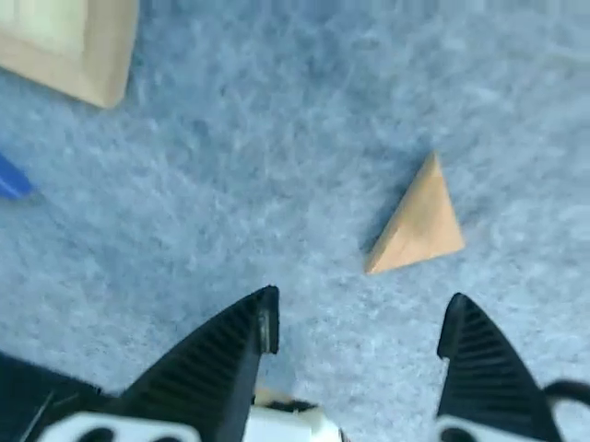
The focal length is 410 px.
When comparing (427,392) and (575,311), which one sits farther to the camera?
(427,392)

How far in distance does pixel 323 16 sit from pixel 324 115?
0.03m

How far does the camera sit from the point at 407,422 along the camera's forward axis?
0.20 metres

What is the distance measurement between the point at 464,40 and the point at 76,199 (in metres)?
0.13

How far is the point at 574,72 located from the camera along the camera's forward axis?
0.11m

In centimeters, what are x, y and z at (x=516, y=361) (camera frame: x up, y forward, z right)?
(-3.1, 9.3, 4.7)

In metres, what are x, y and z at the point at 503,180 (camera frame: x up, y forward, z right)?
(0.013, 0.130, 0.062)

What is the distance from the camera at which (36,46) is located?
0.11 m

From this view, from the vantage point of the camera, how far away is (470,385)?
3.37 inches

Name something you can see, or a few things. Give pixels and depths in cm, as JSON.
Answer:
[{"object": "tan triangle", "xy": [419, 226], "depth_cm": 13.2}]

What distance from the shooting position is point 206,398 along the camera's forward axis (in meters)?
0.08

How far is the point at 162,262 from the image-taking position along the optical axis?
0.16 m

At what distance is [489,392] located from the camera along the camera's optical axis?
0.08 metres

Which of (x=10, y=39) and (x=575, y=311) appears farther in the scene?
(x=575, y=311)

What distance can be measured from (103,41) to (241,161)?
4.8 centimetres

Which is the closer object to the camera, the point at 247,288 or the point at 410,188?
the point at 410,188

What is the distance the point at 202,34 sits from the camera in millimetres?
111

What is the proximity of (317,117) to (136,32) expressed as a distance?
0.176 ft
